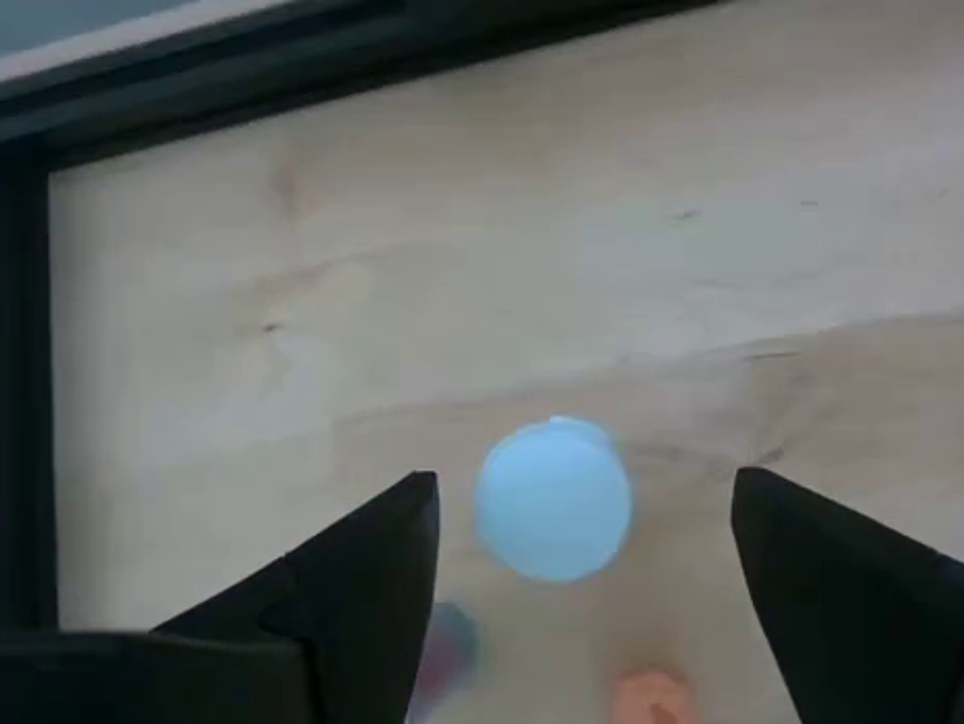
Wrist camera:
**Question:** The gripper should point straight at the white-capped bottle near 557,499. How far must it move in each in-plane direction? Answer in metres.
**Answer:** left by 0.005 m, up by 0.001 m

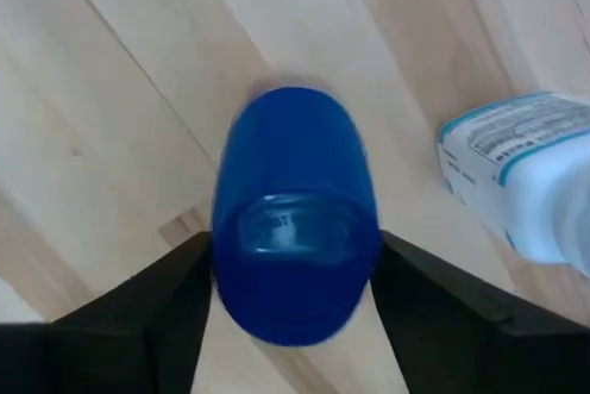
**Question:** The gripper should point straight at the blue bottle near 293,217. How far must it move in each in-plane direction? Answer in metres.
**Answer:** left by 0.003 m, up by 0.019 m

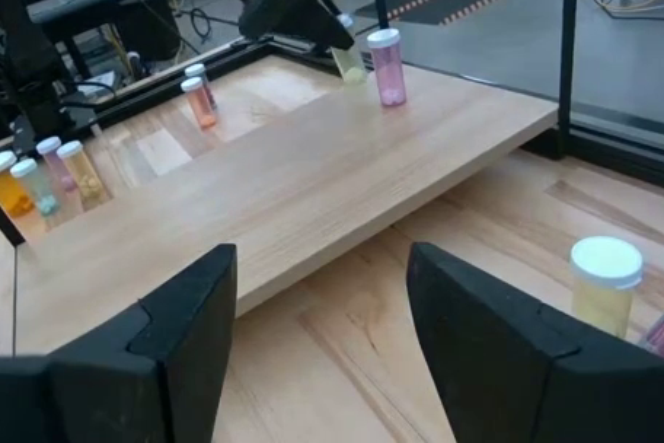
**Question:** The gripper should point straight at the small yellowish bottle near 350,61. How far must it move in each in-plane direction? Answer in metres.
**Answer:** right by 0.051 m, up by 0.005 m

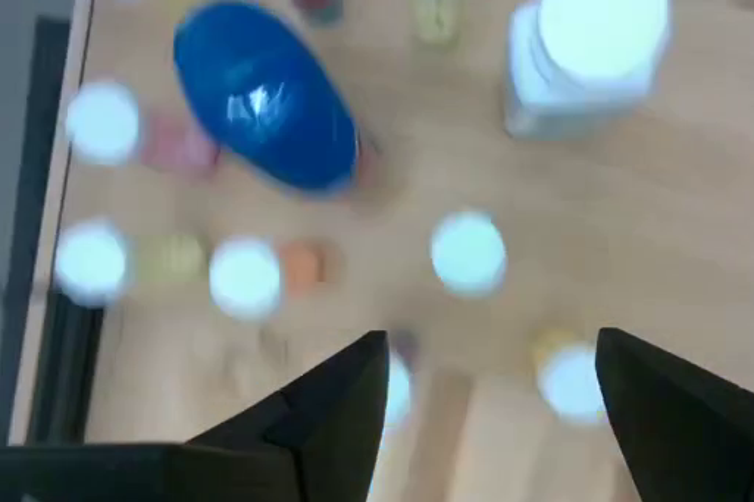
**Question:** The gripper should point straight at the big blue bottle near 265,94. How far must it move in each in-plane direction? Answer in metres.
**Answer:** left by 0.062 m, up by 0.056 m

